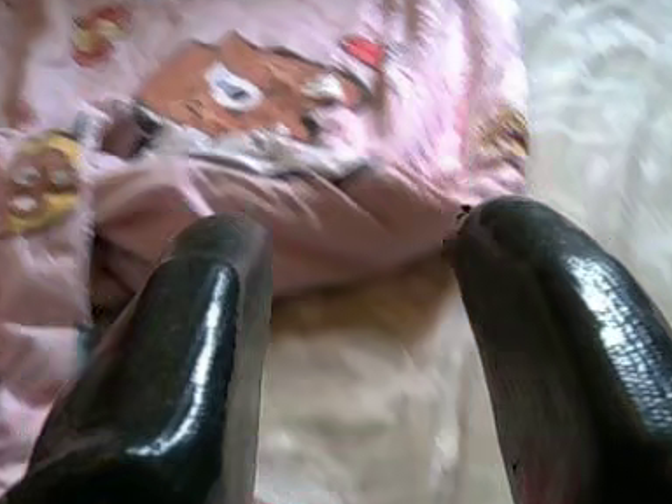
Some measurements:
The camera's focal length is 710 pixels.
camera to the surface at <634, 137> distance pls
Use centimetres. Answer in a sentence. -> Seen from the camera, the surface at <634, 137> lies at a depth of 61 cm.
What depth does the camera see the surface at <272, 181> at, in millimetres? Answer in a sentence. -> In camera coordinates, the surface at <272, 181> has a depth of 423 mm.
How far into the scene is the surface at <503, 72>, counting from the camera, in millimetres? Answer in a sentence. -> The range from the camera to the surface at <503, 72> is 644 mm.
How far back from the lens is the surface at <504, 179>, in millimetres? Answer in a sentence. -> The surface at <504, 179> lies at roughly 508 mm from the camera.
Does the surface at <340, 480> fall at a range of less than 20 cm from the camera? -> Nope.
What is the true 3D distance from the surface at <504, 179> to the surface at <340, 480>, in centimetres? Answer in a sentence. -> The distance from the surface at <504, 179> to the surface at <340, 480> is 26 cm.
